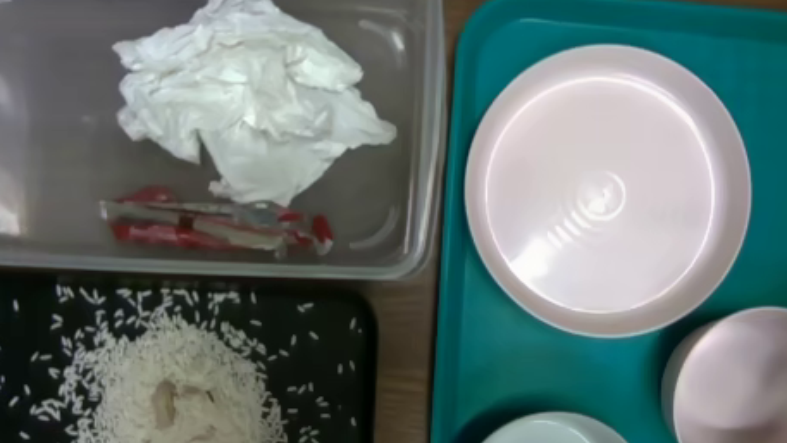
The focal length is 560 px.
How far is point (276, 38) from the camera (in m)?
0.330
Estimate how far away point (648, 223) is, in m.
0.378
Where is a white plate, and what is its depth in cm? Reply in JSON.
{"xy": [608, 187], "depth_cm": 37.6}
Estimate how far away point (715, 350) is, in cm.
36.2
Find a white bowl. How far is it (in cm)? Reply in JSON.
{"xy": [758, 385], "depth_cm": 37.4}
